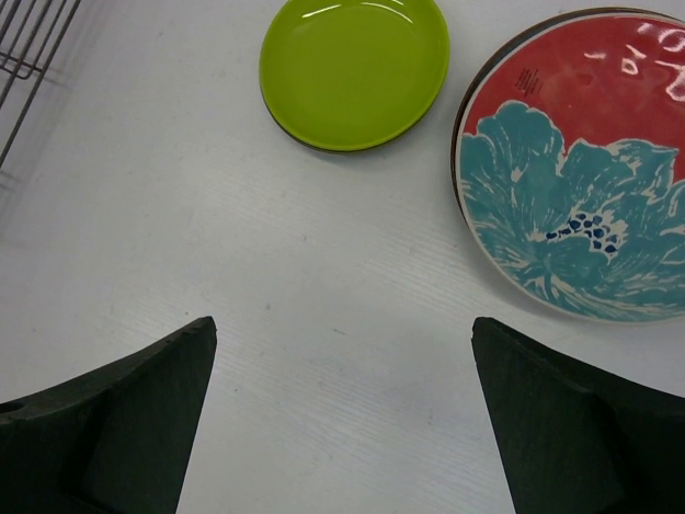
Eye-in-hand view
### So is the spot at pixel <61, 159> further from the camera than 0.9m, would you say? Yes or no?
no

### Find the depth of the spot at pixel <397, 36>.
~0.35m

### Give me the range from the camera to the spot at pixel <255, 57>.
~0.38m

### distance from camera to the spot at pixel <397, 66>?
~0.34m

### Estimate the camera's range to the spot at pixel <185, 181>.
~0.38m

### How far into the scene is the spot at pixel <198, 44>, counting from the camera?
~0.39m

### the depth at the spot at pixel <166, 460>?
~0.11m

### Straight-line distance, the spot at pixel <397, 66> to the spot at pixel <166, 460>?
~0.32m

